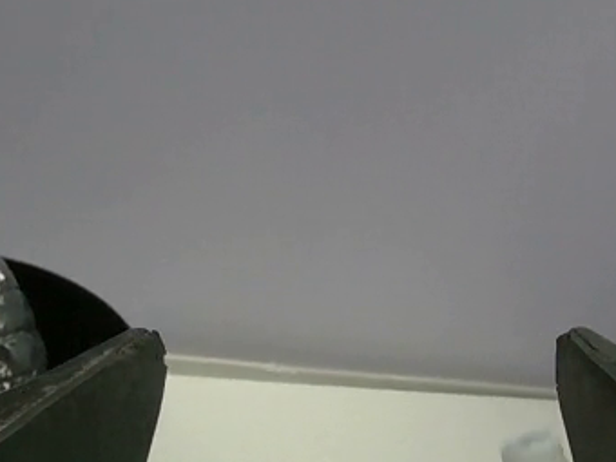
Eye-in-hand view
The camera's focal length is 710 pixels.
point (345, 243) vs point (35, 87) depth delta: 174 millimetres
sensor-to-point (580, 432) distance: 128 millimetres
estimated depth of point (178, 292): 810 millimetres
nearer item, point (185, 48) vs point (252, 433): point (185, 48)
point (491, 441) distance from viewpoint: 903 millimetres
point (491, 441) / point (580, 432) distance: 833 millimetres
